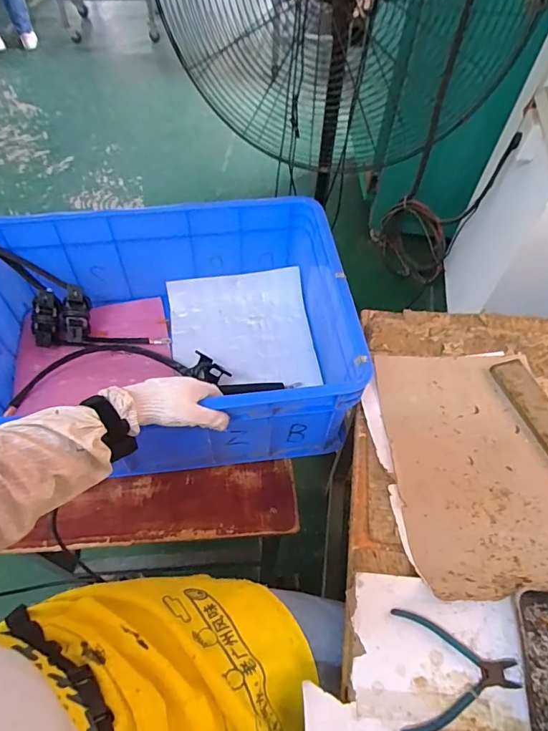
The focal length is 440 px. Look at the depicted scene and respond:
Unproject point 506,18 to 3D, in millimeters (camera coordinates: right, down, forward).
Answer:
(713, -1040, 1601)

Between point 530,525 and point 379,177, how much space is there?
181.2cm

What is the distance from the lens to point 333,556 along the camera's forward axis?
1.13m

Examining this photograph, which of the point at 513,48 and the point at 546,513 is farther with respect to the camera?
the point at 513,48

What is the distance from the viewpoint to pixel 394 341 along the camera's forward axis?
0.79 m

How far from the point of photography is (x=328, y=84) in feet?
4.02

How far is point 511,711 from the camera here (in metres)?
0.44

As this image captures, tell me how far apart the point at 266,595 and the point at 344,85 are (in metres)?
1.19

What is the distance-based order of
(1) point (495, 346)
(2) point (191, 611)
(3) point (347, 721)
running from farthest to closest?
1. (1) point (495, 346)
2. (2) point (191, 611)
3. (3) point (347, 721)

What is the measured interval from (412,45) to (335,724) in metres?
2.03

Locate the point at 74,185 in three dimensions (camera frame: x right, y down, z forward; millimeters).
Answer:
(-1053, -904, 2491)

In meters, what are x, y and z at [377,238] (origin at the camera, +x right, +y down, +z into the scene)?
(0.479, -0.555, 2.210)

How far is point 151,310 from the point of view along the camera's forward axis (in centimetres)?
95.3

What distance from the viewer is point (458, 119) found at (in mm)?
1799

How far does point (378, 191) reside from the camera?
213.7cm

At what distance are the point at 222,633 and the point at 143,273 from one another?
69.2 centimetres

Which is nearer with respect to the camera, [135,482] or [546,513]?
[546,513]

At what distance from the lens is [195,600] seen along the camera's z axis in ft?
1.65

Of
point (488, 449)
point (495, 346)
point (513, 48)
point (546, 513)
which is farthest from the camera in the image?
point (513, 48)

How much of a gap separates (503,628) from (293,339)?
601 millimetres

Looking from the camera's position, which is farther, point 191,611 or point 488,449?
point 488,449

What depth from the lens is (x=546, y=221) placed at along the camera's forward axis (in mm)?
1265

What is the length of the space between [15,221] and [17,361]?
0.798 feet
